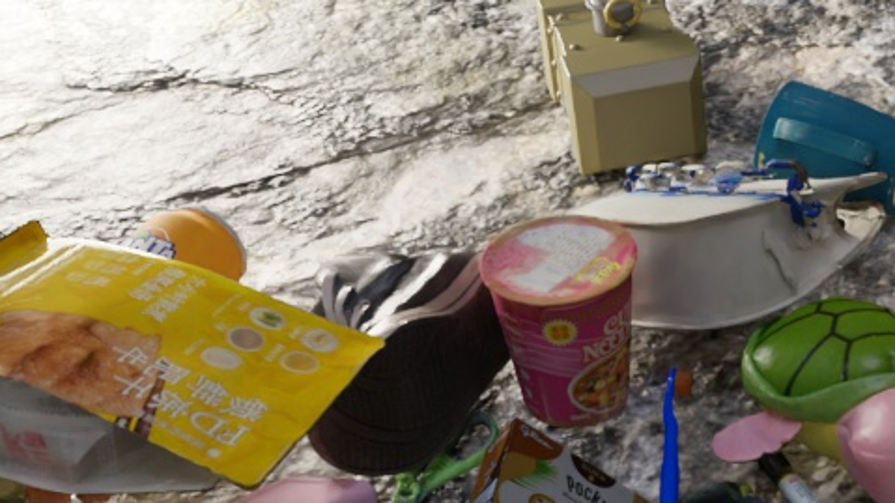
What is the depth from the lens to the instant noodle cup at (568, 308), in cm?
107.5
